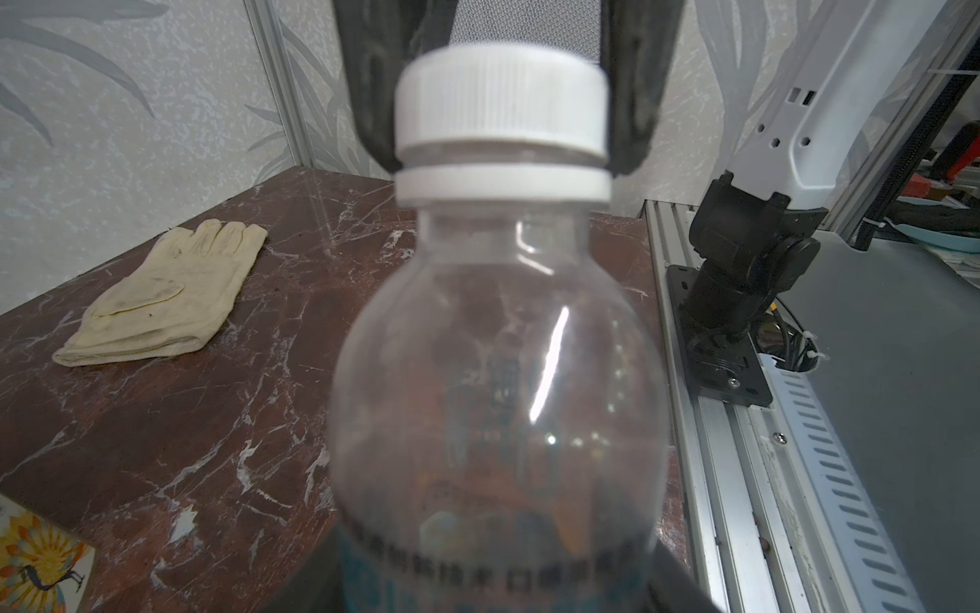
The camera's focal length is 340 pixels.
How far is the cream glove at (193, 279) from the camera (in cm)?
39.7
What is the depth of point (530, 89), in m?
0.05
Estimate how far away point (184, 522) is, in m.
0.24
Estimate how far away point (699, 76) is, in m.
0.52
